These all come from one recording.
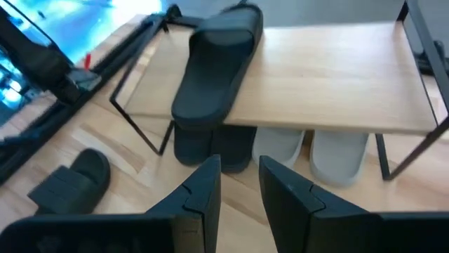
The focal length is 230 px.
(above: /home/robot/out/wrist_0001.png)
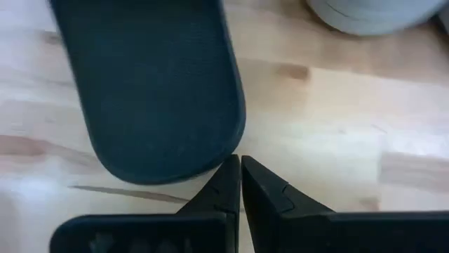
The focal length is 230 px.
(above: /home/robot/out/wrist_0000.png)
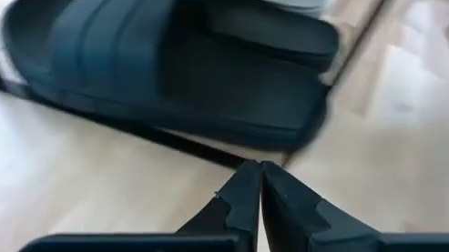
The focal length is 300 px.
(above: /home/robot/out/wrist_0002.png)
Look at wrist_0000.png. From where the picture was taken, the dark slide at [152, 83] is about 12 cm away.
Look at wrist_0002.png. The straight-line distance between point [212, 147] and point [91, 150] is 8 cm.
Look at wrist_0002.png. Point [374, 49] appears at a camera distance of 36 cm.
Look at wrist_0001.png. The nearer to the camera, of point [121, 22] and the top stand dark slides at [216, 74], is the top stand dark slides at [216, 74].
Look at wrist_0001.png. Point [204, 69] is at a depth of 33 cm.
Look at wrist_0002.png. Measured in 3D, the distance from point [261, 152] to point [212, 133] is 4 cm.
